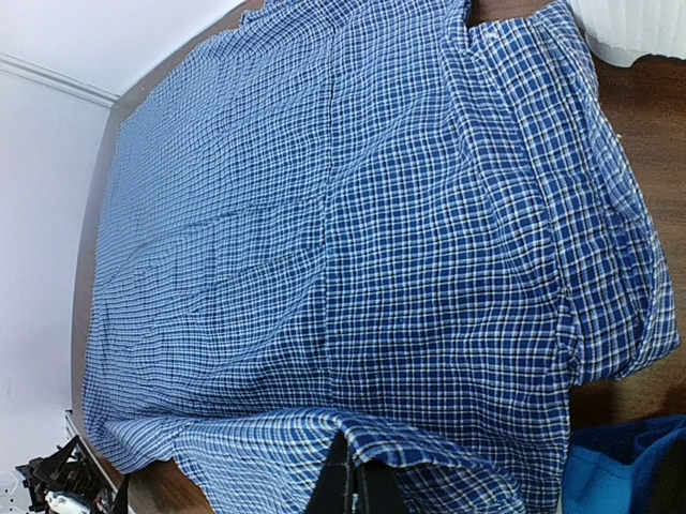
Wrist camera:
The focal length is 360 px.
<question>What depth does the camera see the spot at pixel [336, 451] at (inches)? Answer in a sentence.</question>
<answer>The photo places the spot at pixel [336, 451] at a depth of 3.1 inches.</answer>
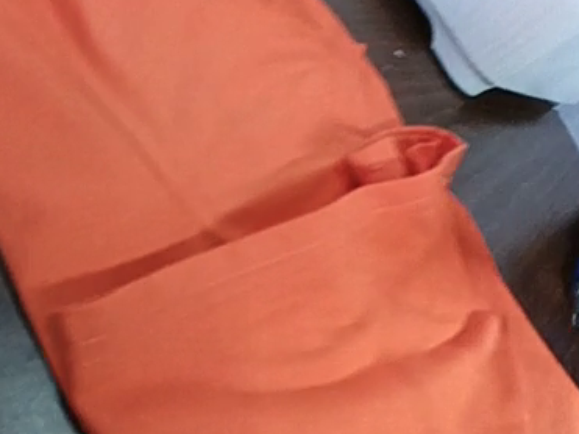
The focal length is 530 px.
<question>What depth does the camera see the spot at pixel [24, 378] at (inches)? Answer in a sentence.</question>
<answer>The photo places the spot at pixel [24, 378] at a depth of 5.2 inches.</answer>
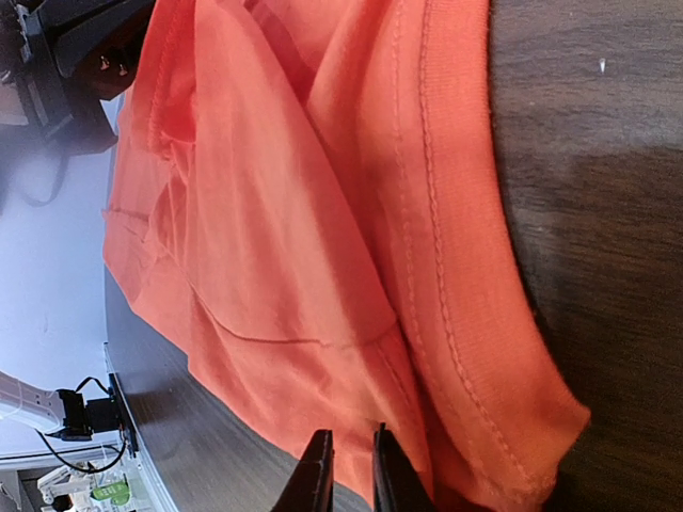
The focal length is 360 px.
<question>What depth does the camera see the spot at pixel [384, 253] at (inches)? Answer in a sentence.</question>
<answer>The photo places the spot at pixel [384, 253] at a depth of 3.7 inches.</answer>
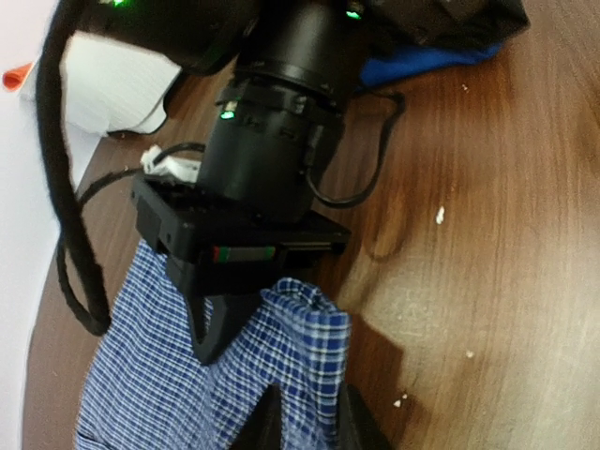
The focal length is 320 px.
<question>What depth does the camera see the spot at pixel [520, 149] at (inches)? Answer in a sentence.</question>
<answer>The photo places the spot at pixel [520, 149] at a depth of 6.2 inches.</answer>
